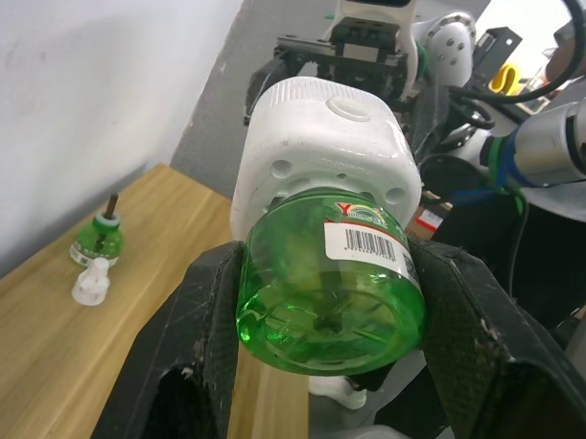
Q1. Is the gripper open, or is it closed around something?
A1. It is closed around an object.

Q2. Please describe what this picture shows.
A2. A gripper with dark fingers holds a white device with a green liquid container attached, above a wooden surface beside a pale wall, with robotic equipment and cables in the background.

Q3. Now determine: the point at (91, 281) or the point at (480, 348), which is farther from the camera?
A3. the point at (91, 281)

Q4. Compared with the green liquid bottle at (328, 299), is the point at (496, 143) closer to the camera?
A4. no

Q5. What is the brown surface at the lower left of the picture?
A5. A wooden tabletop

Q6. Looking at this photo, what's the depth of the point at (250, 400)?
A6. ~13.1 inches

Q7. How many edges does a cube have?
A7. A cube has twelve edges.

